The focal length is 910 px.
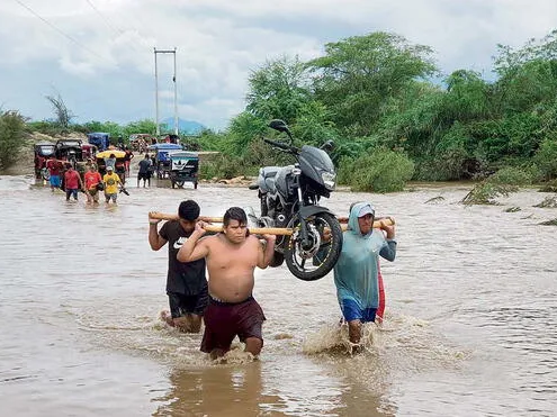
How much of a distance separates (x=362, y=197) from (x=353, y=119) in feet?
70.8

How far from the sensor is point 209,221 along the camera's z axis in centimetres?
794

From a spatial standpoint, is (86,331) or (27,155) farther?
(27,155)

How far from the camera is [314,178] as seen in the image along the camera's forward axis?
28.9 ft

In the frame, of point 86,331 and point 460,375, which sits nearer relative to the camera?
point 460,375

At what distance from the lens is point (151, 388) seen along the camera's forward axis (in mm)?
6746

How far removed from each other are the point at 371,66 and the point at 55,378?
5074cm

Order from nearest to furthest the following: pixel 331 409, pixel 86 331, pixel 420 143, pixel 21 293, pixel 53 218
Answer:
pixel 331 409 < pixel 86 331 < pixel 21 293 < pixel 53 218 < pixel 420 143

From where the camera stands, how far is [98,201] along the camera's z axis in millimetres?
26103

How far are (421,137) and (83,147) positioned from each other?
15.5 m

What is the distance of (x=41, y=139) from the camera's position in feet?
200

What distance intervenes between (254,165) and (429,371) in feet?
123

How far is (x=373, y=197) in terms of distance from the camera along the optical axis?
30.8 metres

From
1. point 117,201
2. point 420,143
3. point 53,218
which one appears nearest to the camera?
point 53,218

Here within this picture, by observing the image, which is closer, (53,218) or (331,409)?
(331,409)

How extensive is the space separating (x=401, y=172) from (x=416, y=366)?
26569 mm

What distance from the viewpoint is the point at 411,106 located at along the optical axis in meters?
46.3

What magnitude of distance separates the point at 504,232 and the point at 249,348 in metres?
12.5

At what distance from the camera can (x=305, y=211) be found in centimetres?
798

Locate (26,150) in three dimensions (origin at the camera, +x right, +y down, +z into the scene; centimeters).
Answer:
(-1550, -360, 5593)

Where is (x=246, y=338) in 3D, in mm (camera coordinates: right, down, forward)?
(-245, 1016, 7089)

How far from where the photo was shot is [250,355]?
23.8 feet

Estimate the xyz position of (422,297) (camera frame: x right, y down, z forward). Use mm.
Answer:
(1792, 1106, 11336)
